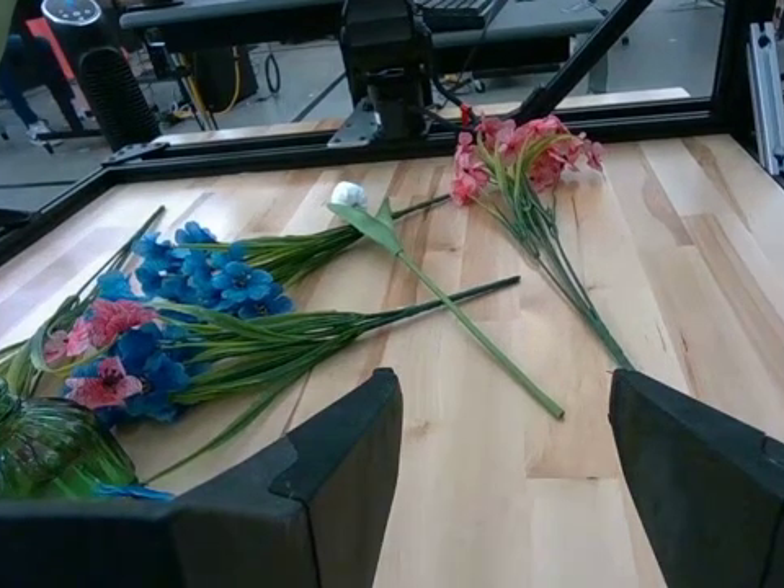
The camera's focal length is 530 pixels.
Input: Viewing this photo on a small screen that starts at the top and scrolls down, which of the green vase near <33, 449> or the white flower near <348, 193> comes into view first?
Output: the white flower
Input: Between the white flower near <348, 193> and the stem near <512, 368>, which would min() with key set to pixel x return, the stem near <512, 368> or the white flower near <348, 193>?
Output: the white flower
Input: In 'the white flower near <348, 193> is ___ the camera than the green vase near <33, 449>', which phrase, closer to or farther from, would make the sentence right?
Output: farther from
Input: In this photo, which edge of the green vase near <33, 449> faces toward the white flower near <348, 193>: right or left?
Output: right
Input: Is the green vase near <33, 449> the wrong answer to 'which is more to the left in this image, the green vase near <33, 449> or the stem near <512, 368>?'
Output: no
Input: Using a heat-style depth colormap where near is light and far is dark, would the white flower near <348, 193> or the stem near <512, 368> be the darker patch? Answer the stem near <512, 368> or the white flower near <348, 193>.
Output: the white flower
